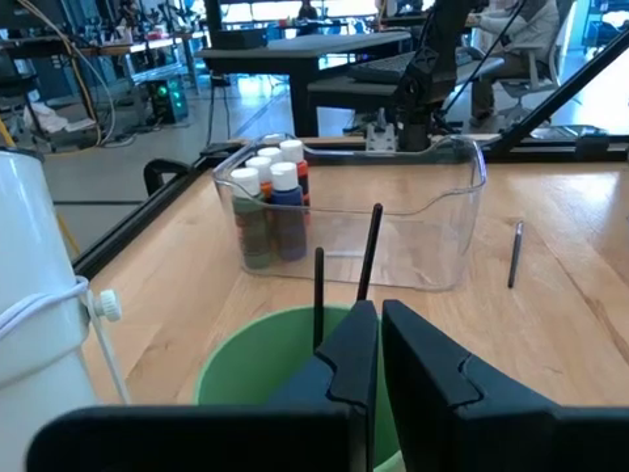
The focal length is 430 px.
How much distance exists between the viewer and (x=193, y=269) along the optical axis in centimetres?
46.5

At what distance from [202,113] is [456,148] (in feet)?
15.78

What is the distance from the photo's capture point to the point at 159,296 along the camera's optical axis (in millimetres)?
424

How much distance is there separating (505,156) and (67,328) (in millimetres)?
691

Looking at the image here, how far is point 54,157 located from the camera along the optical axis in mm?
3907

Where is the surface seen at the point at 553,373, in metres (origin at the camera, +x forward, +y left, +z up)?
(0.301, -0.176, -0.101)

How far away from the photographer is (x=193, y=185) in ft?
2.29

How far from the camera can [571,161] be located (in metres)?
0.68

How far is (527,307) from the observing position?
367 mm

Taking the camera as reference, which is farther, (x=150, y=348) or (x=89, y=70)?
(x=89, y=70)

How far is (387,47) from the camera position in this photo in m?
1.40

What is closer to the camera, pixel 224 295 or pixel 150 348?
pixel 150 348

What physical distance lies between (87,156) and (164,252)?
3.91 meters

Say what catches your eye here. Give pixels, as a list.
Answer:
- green cup [252, 374]

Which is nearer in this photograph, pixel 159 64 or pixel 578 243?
pixel 578 243

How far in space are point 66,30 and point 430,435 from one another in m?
4.76

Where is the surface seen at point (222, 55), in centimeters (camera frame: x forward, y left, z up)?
(125.3, 26.8, 52.6)

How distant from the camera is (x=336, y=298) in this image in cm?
40.3
